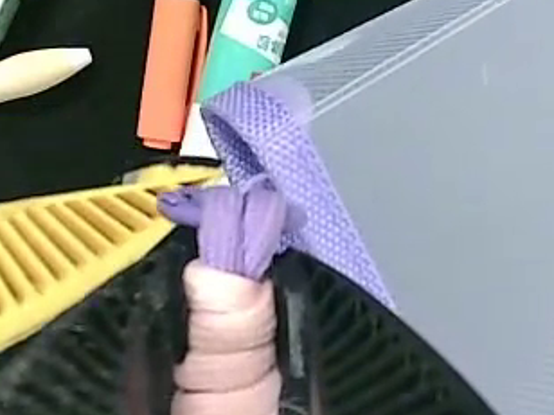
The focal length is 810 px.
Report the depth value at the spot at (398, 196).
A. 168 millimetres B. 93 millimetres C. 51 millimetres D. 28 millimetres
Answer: A.
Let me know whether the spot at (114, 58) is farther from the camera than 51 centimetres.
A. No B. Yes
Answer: A.
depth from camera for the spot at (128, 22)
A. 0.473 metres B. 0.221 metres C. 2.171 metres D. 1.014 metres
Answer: B.
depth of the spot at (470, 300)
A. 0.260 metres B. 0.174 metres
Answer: B.
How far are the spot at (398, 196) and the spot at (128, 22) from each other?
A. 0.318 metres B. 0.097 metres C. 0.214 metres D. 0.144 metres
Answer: B.
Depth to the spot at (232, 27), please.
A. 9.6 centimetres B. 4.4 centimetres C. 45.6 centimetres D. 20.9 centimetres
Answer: D.
